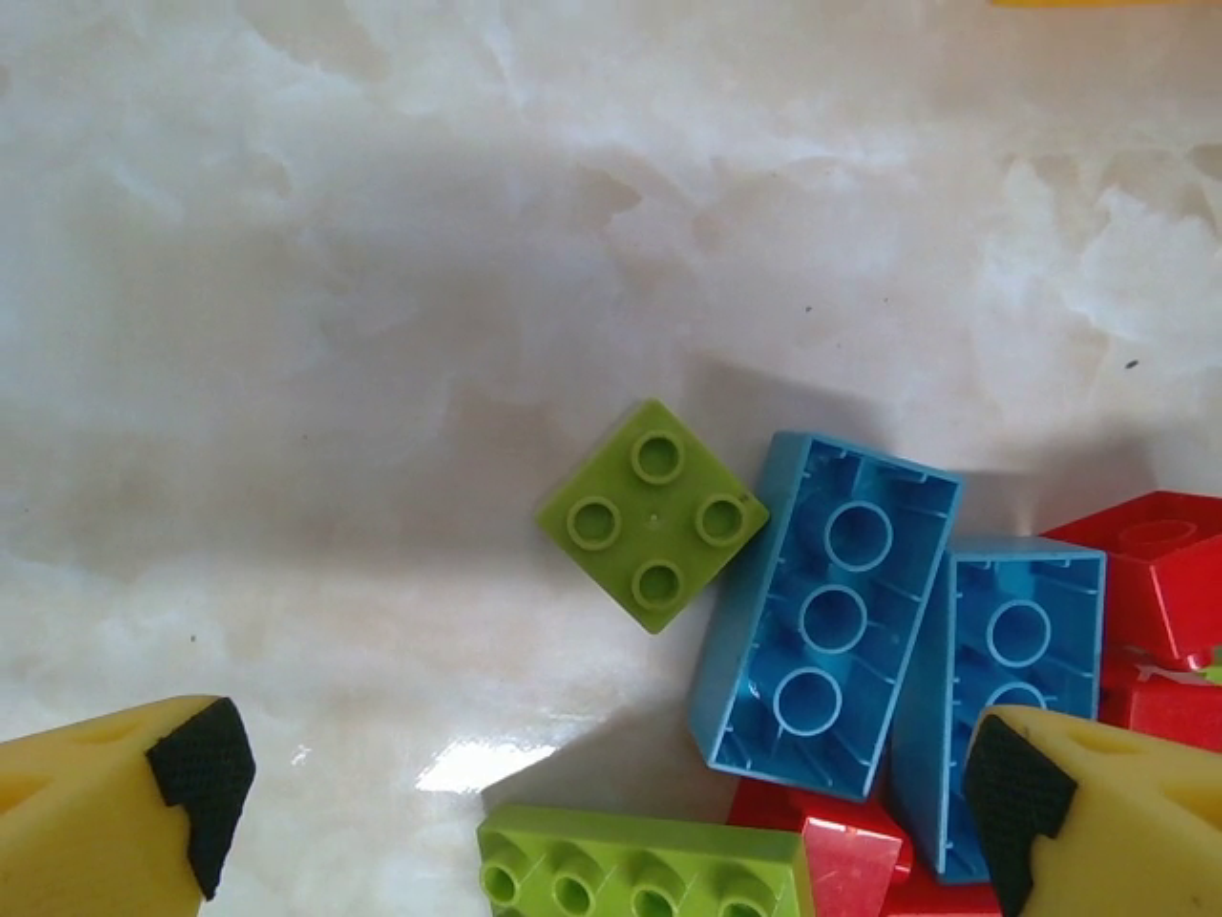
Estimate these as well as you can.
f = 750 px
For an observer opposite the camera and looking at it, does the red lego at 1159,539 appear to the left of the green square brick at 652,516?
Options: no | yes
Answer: yes
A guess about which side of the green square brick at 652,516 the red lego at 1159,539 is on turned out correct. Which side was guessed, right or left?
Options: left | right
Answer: right
